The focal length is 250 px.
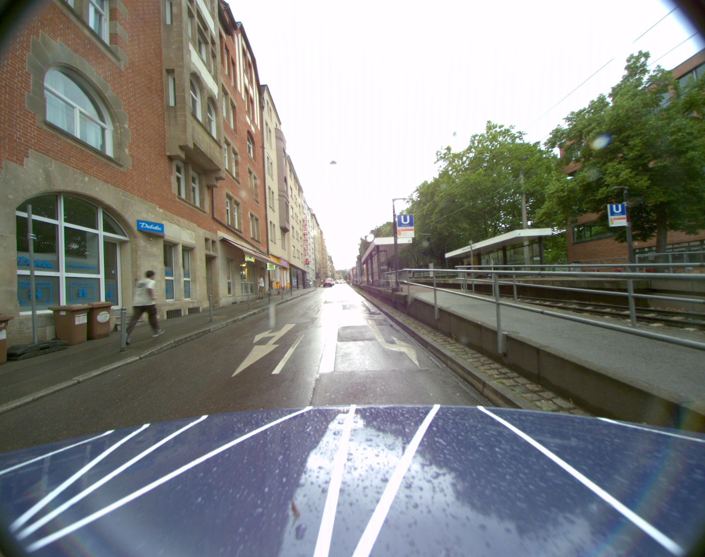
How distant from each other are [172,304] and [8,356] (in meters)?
5.37

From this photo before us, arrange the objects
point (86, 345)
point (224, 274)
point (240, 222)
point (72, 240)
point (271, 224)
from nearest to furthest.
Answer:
point (86, 345) → point (72, 240) → point (224, 274) → point (240, 222) → point (271, 224)

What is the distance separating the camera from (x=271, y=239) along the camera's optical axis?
2371 cm

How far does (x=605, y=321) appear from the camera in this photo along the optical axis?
25.9 feet

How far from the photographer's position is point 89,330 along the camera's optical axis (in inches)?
240

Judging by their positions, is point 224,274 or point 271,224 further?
point 271,224

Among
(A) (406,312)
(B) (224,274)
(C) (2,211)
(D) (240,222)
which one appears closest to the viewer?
(C) (2,211)

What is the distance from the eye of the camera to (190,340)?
21.7ft

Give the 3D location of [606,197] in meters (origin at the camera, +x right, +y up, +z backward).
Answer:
(14.35, 4.76, -14.06)

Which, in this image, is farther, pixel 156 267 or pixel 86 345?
pixel 156 267

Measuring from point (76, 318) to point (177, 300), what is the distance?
453 cm

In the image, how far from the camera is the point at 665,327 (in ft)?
21.8

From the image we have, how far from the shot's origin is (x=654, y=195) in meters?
13.4

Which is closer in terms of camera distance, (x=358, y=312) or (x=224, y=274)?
(x=358, y=312)

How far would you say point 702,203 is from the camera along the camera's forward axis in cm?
1371

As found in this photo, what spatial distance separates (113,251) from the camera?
800cm

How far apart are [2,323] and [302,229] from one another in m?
38.4

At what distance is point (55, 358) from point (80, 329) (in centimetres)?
83

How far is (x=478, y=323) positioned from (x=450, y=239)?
131 feet

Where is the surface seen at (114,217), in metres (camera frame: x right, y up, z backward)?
(-7.17, 1.91, -7.42)

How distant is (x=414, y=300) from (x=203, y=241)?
10.6 m

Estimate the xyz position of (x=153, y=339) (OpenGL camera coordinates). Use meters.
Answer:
(-5.06, -1.46, -6.27)

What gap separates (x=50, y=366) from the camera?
4.77 m
